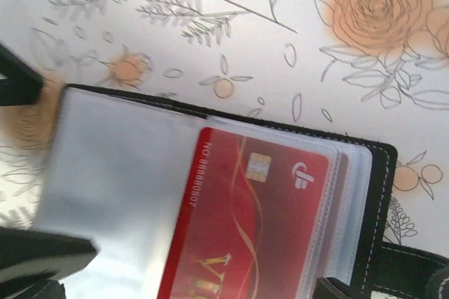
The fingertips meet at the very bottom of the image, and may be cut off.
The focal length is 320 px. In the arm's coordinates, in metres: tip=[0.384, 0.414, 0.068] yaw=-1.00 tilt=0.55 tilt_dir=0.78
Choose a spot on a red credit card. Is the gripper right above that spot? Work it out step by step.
Red credit card: pixel (255, 186)
Spot straight below the gripper: (204, 273)
Gap right in the picture ~ 0.022 m
Gap up in the picture ~ 0.036 m
Picture right, in the arm's axes = (cos(yaw), sin(yaw)) = (cos(-1.00), sin(-1.00)) = (0.540, -0.841)
Picture up, in the arm's axes = (-sin(yaw), cos(yaw)) = (0.841, 0.540)
Move = gap right * picture right + gap up * picture up = 0.022 * (0.540, -0.841) + 0.036 * (0.841, 0.540) = (0.042, 0.001) m
New position = tip + move = (0.384, 0.414) + (0.042, 0.001) = (0.426, 0.415) m
Distance to move = sqrt(0.042**2 + 0.001**2) = 0.042 m
Lined up (within 0.02 m)? 0.042 >= 0.02, so no
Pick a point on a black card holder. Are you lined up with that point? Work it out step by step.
Black card holder: pixel (399, 270)
Spot straight below the gripper: (204, 273)
Gap right in the picture ~ 0.080 m
Gap up in the picture ~ 0.000 m
Picture right, in the arm's axes = (cos(yaw), sin(yaw)) = (cos(-1.00), sin(-1.00)) = (0.540, -0.841)
Picture up, in the arm's axes = (-sin(yaw), cos(yaw)) = (0.841, 0.540)
Move = gap right * picture right + gap up * picture up = 0.080 * (0.540, -0.841) + 0.000 * (0.841, 0.540) = (0.043, -0.067) m
New position = tip + move = (0.384, 0.414) + (0.043, -0.067) = (0.427, 0.347) m
Distance to move = sqrt(0.043**2 + (-0.067)**2) = 0.080 m
Lined up (within 0.02 m)? 0.080 >= 0.02, so no
